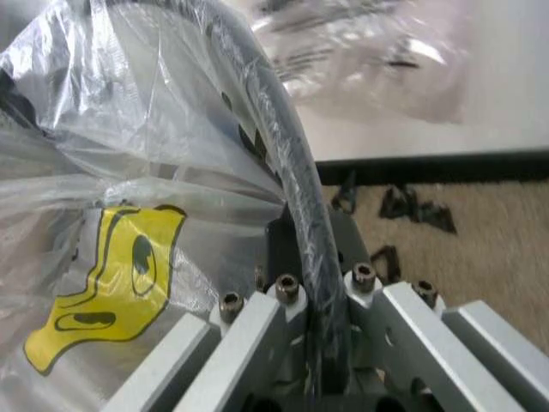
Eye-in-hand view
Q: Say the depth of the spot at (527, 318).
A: 14.3 inches, roughly.
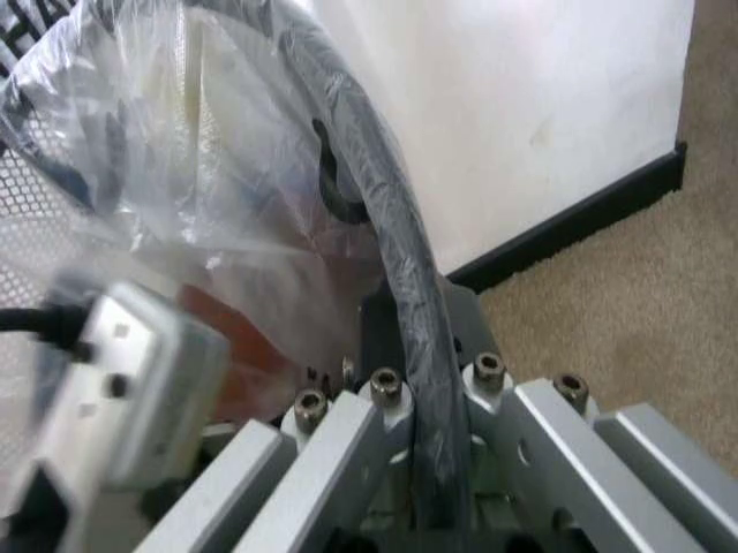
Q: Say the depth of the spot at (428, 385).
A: 3.5 inches, roughly.
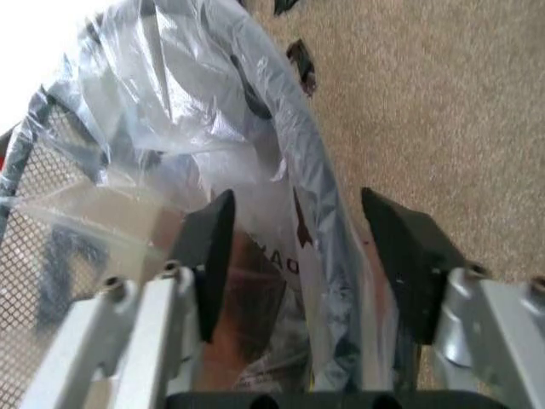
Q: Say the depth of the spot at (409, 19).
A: 13.0 inches, roughly.
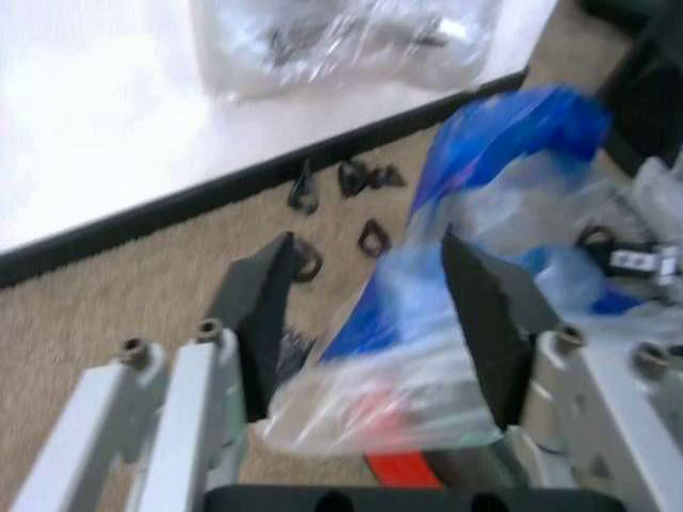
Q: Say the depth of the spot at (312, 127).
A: 22.8 inches, roughly.
